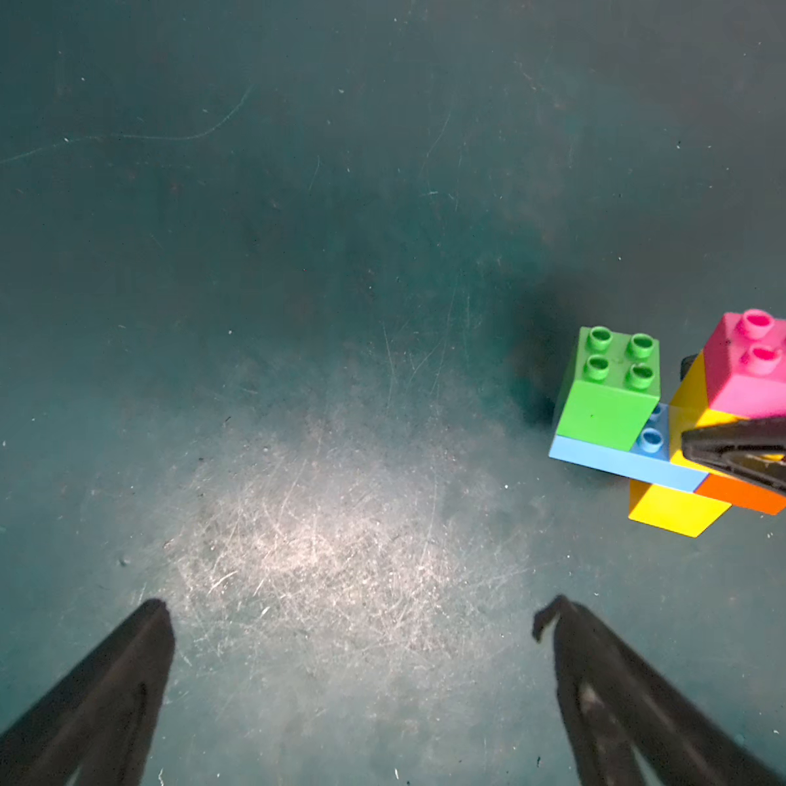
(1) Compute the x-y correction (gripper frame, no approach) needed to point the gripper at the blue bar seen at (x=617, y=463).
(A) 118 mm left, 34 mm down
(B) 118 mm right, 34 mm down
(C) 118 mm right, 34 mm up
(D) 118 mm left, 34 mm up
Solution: (B) 118 mm right, 34 mm down
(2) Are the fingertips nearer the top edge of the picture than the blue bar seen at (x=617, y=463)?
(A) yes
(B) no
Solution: (B) no
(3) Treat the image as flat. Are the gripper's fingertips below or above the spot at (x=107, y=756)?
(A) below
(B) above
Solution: (B) above
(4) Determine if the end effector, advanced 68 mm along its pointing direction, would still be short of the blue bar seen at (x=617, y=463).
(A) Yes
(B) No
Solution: (A) Yes
